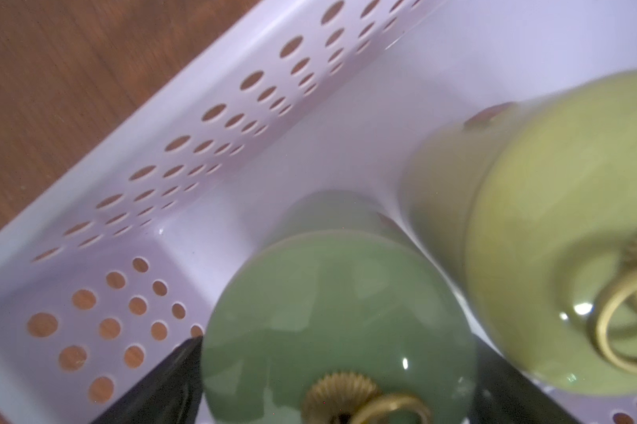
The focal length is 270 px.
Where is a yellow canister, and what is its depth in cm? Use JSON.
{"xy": [575, 196], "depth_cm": 6.1}
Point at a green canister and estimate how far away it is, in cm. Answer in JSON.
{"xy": [329, 303], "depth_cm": 6.7}
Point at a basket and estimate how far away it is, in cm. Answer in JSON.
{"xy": [206, 114], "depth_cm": 8.3}
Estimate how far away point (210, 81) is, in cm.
7.0
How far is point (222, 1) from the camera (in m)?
0.137
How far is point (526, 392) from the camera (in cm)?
6.7
